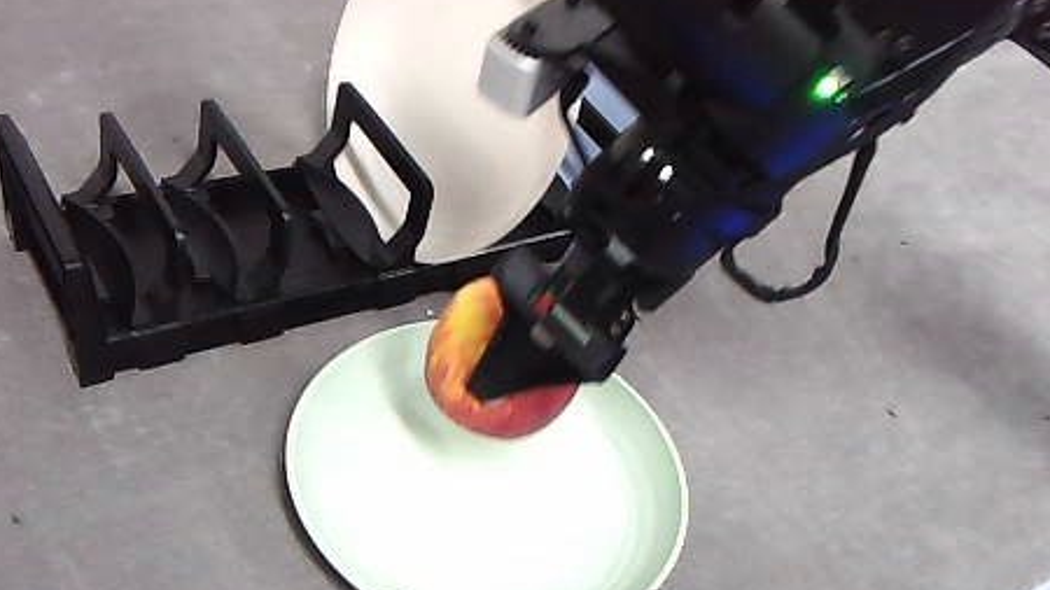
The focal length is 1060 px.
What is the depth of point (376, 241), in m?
0.608
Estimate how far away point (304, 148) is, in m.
0.689
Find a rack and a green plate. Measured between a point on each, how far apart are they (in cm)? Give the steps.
Rack: at (162, 276), depth ≈ 55.2 cm
Green plate: at (372, 497), depth ≈ 51.6 cm
Offset in the image plane ≈ 16.0 cm
Depth offset = 55.2 - 51.6 = 3.6 cm
Total distance = sqrt(offset in the image plane^2 + depth offset^2) = sqrt(16.0^2 + 3.6^2) = 16.4 cm
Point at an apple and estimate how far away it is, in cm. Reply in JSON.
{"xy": [463, 348], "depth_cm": 47.7}
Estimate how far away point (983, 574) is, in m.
0.575
